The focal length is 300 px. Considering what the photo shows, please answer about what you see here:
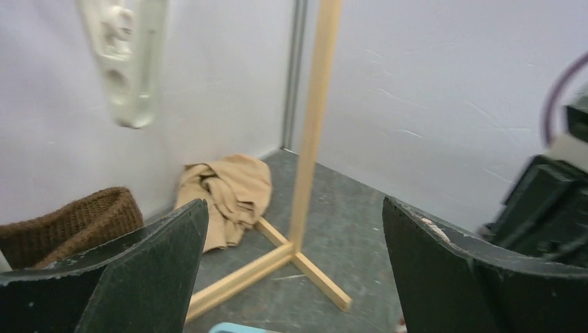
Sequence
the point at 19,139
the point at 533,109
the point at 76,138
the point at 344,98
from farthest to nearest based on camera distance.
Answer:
1. the point at 344,98
2. the point at 533,109
3. the point at 76,138
4. the point at 19,139

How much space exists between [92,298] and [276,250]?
471mm

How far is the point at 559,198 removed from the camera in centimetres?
19.7

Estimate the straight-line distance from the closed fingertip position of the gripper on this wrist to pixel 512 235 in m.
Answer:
0.171

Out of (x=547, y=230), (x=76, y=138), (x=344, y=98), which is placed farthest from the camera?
(x=344, y=98)

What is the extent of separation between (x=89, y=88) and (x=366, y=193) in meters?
0.626

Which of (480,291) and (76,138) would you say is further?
(76,138)

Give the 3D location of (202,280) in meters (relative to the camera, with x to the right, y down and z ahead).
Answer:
(-0.163, 0.190, 0.502)

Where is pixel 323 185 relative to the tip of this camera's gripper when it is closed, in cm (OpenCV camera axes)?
(6.7, 2.9, 63.9)

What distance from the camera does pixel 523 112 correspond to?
582 mm

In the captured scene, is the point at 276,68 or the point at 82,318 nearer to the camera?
the point at 82,318

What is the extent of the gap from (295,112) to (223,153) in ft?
0.873

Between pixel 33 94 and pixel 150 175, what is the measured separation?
0.242 meters

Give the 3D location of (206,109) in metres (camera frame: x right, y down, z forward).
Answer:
(-0.207, -0.131, 0.675)

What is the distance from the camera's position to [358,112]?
0.793 meters

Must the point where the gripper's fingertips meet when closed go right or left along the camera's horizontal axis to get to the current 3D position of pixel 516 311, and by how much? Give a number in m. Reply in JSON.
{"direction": "right", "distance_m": 0.045}

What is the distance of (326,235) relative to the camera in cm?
62.8

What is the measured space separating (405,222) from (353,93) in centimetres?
70.6

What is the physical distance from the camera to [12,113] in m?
0.406

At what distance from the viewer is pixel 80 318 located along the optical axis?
61mm

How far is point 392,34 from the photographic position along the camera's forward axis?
0.675 metres

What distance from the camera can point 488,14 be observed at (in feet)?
1.838

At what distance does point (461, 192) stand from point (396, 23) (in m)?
0.418

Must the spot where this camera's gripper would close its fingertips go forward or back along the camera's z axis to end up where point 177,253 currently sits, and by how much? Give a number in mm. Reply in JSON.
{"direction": "back", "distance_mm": 40}

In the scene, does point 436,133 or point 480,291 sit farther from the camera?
point 436,133

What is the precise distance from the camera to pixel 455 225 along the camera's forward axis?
0.712m

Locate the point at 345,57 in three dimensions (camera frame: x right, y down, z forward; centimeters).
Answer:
(11.9, -28.0, 76.0)
